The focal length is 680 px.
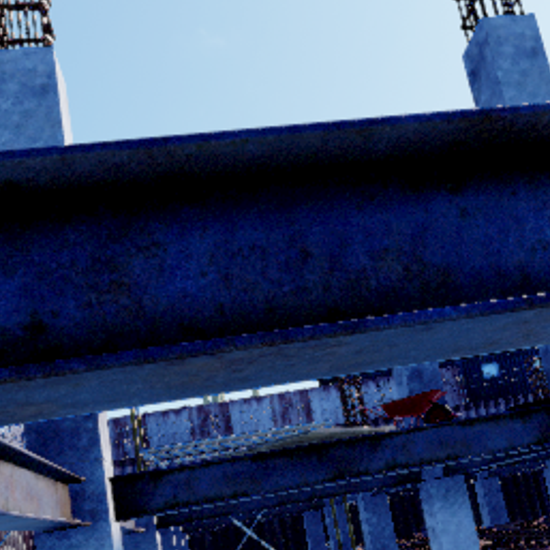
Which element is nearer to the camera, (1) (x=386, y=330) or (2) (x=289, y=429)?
(1) (x=386, y=330)

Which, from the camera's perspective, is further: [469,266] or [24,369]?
[469,266]

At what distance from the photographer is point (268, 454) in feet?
19.7

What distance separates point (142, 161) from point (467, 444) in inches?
225

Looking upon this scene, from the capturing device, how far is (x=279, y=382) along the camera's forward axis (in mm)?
1348

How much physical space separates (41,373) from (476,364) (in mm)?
35901

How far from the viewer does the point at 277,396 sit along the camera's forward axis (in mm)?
33274

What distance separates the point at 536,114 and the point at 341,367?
58 centimetres

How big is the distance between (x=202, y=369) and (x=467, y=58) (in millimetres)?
7756

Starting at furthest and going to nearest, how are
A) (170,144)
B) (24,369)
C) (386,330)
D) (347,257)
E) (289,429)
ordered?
1. (289,429)
2. (347,257)
3. (170,144)
4. (386,330)
5. (24,369)

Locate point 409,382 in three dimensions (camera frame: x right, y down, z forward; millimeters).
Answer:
(2271, 1841, 11296)

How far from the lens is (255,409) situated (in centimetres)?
3086

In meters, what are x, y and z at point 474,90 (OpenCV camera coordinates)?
(2.24, -2.00, 8.01)

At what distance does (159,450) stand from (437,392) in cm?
732

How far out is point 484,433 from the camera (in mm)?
6280

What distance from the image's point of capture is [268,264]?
1.28 metres

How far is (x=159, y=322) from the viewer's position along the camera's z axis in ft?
4.01

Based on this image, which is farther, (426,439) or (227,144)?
(426,439)

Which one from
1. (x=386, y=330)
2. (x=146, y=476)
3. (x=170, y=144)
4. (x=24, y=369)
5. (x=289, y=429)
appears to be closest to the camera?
(x=24, y=369)

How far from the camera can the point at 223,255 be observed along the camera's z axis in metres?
1.28

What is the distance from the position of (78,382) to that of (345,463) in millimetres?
5304

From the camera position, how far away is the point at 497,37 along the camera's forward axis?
25.0 ft

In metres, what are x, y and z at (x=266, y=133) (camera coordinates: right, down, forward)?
(-0.01, -0.23, 1.21)
